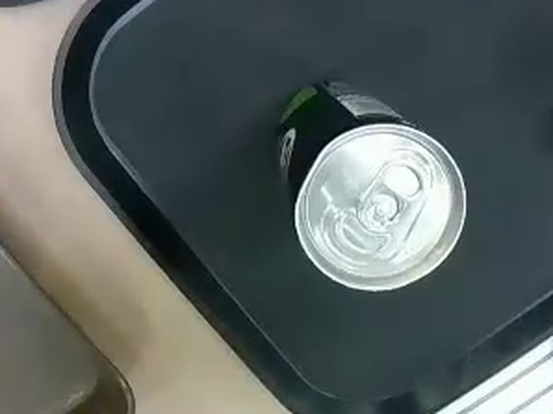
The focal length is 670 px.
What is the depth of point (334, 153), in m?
0.190
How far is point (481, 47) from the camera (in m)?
0.291
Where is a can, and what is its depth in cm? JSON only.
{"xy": [377, 190], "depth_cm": 19.4}
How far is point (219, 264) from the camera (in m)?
0.321
